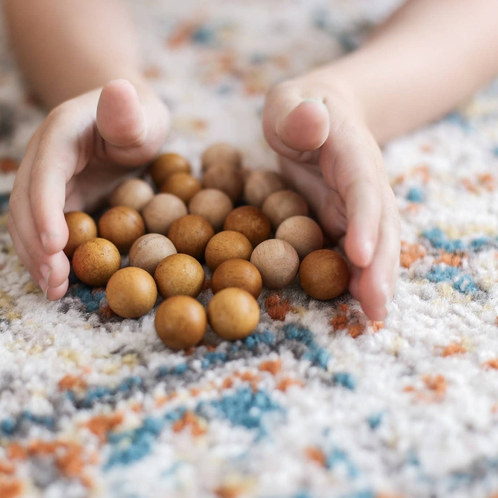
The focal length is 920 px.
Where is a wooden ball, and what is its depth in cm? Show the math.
Pixel: (233, 313)
Edge pixels: (222, 290), (245, 336)
Span in pixels = √((245 - 222)² + (336 - 290)²) = 51 px
Actual span ≈ 2.0 cm
Distance = focal length · actual span / span in pixels = 920 · 2.0 / 51 = 36.1 cm
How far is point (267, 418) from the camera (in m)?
0.33
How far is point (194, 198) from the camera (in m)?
0.42
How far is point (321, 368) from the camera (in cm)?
34.7
